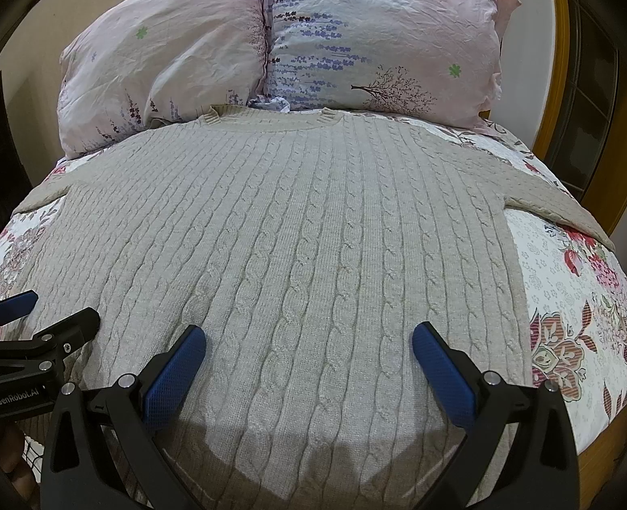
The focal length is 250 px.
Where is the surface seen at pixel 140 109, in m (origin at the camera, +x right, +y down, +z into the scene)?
(-0.270, -0.230, 0.267)

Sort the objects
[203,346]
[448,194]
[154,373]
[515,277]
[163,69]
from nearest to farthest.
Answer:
[154,373]
[203,346]
[515,277]
[448,194]
[163,69]

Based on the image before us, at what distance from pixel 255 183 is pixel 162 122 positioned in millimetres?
270

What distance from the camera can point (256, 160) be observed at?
0.693 ft

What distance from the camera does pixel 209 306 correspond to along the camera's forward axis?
0.12 meters

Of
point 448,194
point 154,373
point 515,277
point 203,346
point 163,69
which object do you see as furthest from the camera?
point 163,69

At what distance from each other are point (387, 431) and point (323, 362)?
0.04 m

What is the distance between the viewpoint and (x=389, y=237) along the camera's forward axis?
150mm

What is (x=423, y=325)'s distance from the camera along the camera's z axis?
3.93 inches

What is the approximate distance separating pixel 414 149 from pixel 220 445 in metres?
0.29

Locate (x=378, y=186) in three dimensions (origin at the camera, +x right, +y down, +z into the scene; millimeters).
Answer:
(51, -54, 185)

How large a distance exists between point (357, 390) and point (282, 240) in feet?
0.30

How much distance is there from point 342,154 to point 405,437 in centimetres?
22.2

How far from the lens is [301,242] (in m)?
0.15

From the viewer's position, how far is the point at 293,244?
5.72 inches

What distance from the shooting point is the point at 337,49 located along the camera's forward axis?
256 millimetres

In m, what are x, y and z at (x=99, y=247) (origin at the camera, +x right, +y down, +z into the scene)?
(-0.165, -0.006, 0.138)

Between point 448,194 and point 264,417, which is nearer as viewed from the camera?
point 264,417

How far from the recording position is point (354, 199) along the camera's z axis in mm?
174

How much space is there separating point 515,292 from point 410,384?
0.10 m

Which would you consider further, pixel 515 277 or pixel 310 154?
pixel 310 154

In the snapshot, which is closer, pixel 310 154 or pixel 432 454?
pixel 432 454

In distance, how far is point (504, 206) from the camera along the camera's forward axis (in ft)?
0.60
